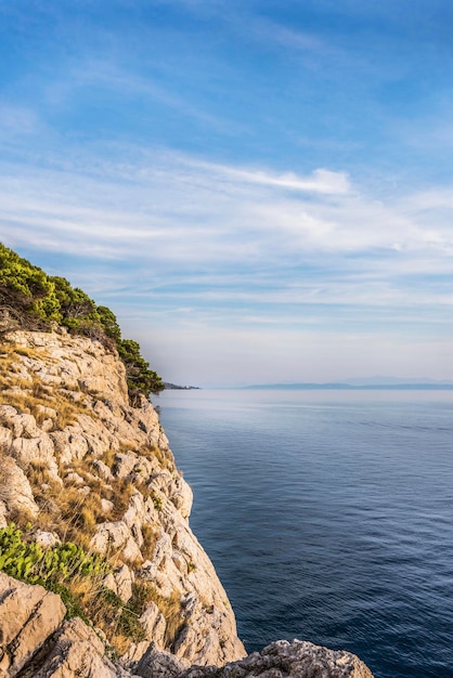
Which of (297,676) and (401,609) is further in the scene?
(401,609)

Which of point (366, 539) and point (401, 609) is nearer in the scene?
point (401, 609)

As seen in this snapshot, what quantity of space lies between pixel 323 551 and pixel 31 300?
116ft

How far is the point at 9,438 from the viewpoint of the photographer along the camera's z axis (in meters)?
15.6

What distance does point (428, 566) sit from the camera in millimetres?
35156

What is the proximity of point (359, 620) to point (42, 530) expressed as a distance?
25.7 metres

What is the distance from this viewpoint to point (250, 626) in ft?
86.7

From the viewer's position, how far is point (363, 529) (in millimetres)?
44344

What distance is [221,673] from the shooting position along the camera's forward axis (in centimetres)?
732

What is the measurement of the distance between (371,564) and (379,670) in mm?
13842

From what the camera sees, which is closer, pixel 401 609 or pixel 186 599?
pixel 186 599

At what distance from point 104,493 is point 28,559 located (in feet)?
27.8

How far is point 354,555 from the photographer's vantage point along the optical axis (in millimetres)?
37594

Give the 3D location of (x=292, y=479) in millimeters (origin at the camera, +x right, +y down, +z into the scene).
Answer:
(11070, 23695, 66188)

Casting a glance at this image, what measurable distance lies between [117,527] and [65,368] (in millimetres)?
16177

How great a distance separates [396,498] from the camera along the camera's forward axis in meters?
55.3

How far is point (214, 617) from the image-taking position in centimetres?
1623

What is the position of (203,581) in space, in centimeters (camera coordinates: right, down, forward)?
(-112, 1159, 1877)

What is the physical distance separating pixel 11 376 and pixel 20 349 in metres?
5.79

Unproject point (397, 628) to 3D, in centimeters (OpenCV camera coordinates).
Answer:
(1160, 1970, 2664)

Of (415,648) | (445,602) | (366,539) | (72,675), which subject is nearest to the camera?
(72,675)

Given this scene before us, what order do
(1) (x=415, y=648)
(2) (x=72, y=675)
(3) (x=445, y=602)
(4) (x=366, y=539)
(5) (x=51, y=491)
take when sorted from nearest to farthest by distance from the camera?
1. (2) (x=72, y=675)
2. (5) (x=51, y=491)
3. (1) (x=415, y=648)
4. (3) (x=445, y=602)
5. (4) (x=366, y=539)

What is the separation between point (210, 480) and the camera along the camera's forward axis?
65000 mm
